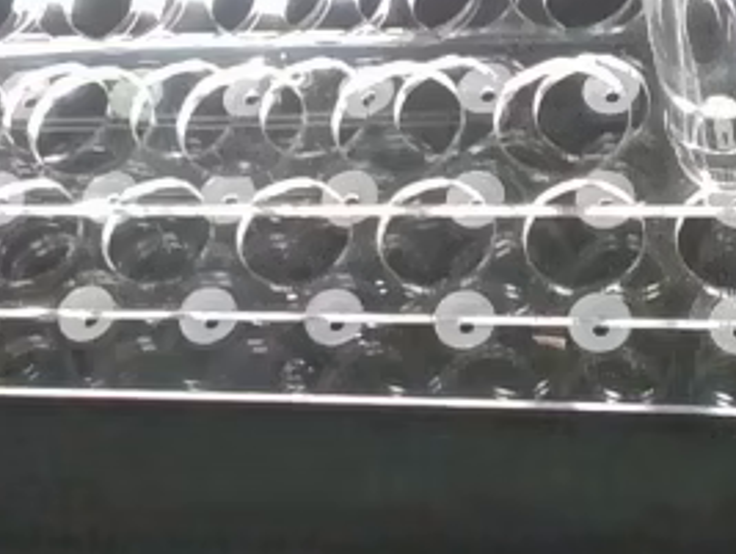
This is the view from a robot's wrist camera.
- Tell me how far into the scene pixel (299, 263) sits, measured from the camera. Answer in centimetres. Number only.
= 30.1
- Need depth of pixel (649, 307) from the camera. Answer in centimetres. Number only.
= 28.6
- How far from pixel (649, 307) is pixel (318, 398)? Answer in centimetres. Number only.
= 6.1
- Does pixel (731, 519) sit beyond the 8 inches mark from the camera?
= yes
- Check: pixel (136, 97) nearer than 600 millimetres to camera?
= yes
